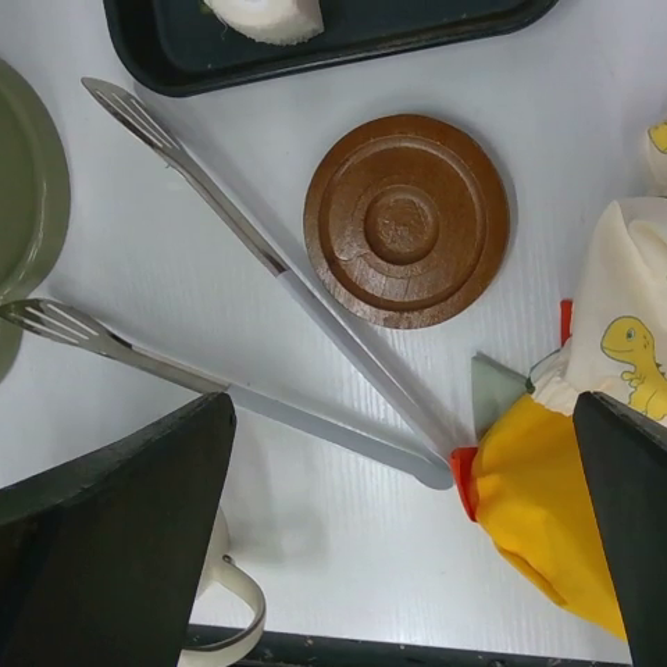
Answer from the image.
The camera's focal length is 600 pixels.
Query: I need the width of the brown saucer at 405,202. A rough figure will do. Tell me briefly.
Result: Edge to edge, the brown saucer at 405,202 spans 0.11 metres.
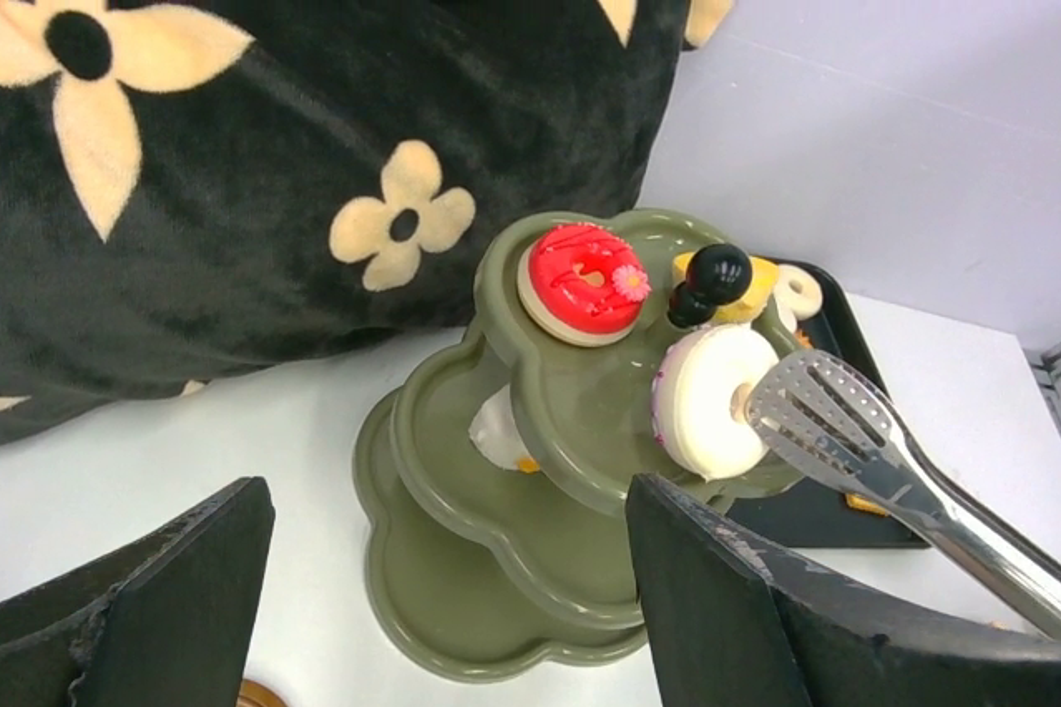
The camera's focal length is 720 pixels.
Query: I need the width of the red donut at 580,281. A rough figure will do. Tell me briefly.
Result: Edge to edge, the red donut at 580,281 spans 0.06 metres.
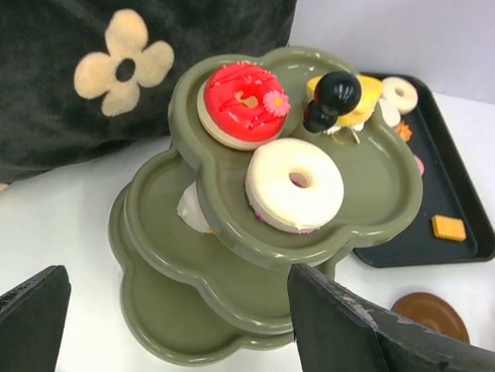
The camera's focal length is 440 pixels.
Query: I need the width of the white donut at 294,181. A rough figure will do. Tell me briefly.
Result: Edge to edge, the white donut at 294,181 spans 0.07 metres.
